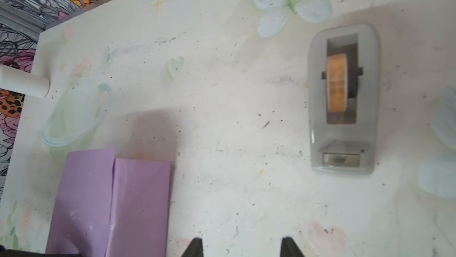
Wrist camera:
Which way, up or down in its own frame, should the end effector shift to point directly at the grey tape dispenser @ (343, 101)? up
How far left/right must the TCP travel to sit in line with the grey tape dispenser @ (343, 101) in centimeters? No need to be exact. 8 to the right
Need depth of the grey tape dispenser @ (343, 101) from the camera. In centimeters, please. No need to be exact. 15
